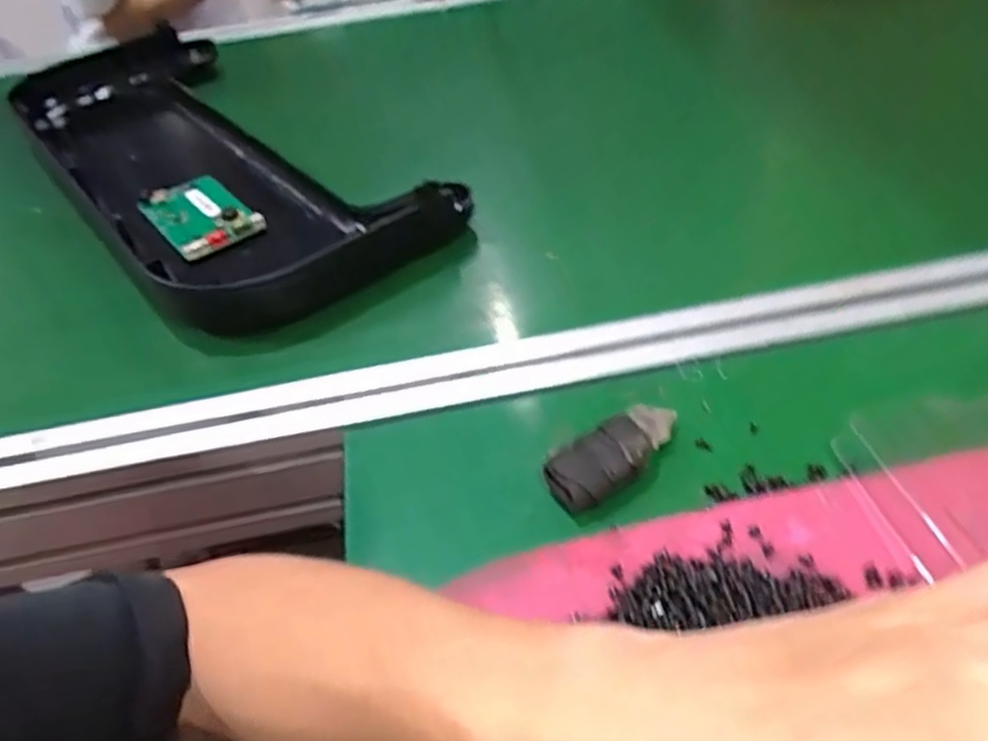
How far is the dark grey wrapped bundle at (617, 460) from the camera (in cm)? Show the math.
Edge pixels: (549, 493), (677, 416)
Real size ≈ 7.0 cm
Apparent size = √((677 − 549)² + (493 − 416)²) = 149 px
Focal length ≈ 760 px
Depth = focal length × real size ÷ apparent size = 760 × 7.0 ÷ 149 = 35.7 cm
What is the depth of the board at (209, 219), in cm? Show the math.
Edge pixels: (137, 203), (266, 228)
Real size ≈ 10.3 cm
Apparent size = √((266 − 137)² + (228 − 203)²) = 131 px
Depth = focal length × real size ÷ apparent size = 760 × 10.3 ÷ 131 = 59.8 cm
